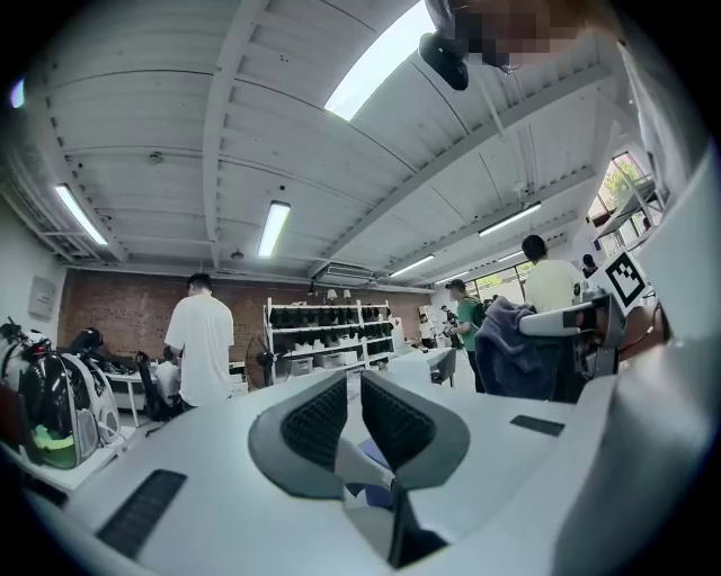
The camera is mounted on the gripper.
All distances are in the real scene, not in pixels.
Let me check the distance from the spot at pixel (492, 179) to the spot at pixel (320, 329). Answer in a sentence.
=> The 3D distance between the spot at pixel (492, 179) and the spot at pixel (320, 329) comes to 3.79m.
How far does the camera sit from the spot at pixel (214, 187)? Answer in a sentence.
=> The spot at pixel (214, 187) lies at roughly 1.33m from the camera.
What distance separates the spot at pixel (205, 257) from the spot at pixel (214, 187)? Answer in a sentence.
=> In the real scene, the spot at pixel (205, 257) and the spot at pixel (214, 187) are separated by 1.91m, point to point.
